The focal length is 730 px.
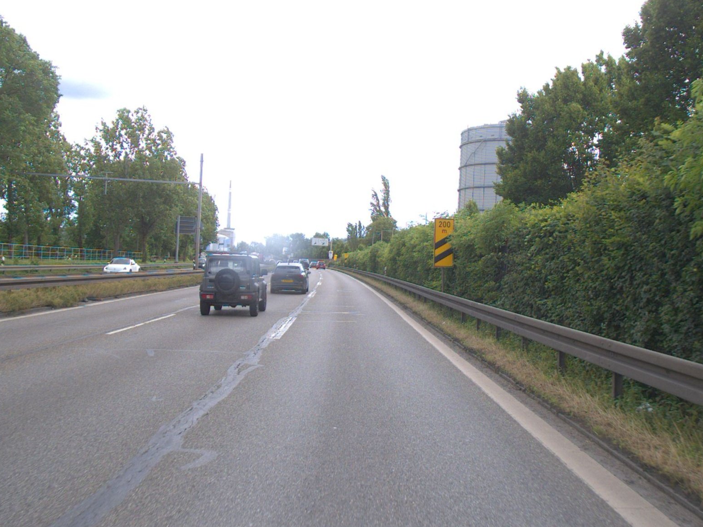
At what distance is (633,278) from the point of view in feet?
30.8

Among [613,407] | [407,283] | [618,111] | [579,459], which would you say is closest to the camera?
[579,459]

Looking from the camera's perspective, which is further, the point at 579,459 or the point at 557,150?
the point at 557,150

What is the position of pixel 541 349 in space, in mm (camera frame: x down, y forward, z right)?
(1381, 12329, 3217)

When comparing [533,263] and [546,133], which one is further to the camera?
[546,133]

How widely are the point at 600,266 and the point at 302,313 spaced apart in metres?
13.3

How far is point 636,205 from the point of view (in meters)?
8.74

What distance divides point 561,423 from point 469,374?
10.3 ft

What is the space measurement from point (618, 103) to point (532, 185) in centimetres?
1058

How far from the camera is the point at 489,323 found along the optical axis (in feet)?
48.6

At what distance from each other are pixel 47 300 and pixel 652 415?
743 inches

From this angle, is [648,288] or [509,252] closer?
[648,288]

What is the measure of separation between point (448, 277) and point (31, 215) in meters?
57.2

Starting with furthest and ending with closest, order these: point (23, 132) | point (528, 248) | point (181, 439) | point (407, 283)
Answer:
point (23, 132)
point (407, 283)
point (528, 248)
point (181, 439)

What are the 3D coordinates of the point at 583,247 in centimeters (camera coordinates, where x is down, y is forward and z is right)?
(-23, 1110, 354)

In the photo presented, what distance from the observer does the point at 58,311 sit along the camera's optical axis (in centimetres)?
2120

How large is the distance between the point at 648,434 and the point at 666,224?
2472mm

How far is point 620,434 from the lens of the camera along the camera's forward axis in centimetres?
639

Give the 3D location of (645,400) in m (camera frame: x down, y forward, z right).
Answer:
(1.45, 8.02, 3.25)

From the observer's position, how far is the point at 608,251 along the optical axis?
10.0 meters

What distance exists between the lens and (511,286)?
1589 cm

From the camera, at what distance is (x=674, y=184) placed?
6.60 meters

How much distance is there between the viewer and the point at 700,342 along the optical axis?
7.19 metres
